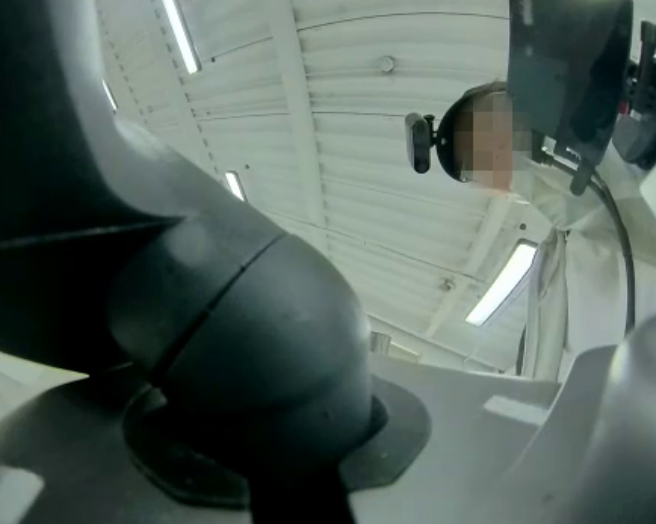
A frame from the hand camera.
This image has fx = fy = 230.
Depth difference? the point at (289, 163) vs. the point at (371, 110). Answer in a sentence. The depth of the point at (289, 163) exceeds that of the point at (371, 110) by 0.77 m.
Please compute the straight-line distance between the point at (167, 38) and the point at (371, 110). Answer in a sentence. Measured point to point, the point at (167, 38) and the point at (371, 110) are 2.80 m apart.
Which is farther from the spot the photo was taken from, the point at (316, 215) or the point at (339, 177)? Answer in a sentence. Comparing the point at (339, 177) and the point at (316, 215), the more distant object is the point at (316, 215).
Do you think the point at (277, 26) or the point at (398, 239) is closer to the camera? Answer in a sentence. In the depth comparison of the point at (277, 26) and the point at (398, 239), the closer one is the point at (277, 26).
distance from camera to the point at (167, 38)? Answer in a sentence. The estimated depth of the point at (167, 38) from the camera is 1.56 m.
